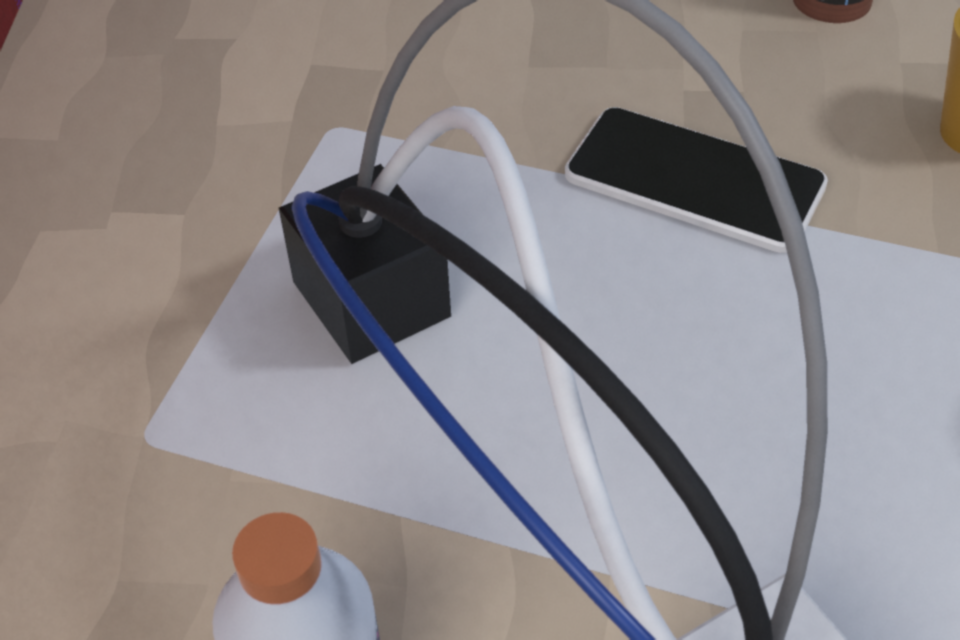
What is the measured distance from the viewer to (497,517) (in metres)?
0.66

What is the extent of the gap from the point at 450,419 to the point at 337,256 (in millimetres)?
238

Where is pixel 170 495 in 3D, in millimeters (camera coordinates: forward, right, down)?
(676, -157, 89)

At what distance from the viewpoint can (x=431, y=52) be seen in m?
0.90

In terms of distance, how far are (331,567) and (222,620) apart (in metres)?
0.04

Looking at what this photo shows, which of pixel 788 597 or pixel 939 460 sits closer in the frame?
pixel 788 597

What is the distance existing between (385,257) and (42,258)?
9.02 inches

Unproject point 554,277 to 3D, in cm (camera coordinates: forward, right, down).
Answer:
(76.4, 4.3, -2.4)

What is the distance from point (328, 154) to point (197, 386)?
190mm

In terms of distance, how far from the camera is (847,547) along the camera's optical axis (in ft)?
2.12

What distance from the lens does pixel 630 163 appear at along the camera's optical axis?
812 mm

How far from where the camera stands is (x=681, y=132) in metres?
0.83

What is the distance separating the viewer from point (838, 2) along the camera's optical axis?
35.22 inches

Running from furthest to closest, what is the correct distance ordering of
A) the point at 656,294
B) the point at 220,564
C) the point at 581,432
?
the point at 656,294, the point at 220,564, the point at 581,432

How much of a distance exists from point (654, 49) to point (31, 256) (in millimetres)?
421

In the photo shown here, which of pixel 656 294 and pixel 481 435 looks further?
pixel 656 294

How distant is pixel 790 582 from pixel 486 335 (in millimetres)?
286

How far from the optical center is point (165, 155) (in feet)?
2.76

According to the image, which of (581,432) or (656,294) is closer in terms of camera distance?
(581,432)

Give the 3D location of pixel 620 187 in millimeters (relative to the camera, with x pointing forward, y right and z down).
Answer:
(798, 84, -79)

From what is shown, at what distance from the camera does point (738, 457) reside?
26.80 inches

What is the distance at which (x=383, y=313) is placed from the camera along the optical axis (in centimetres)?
71.0

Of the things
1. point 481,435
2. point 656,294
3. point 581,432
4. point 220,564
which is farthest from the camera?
point 656,294
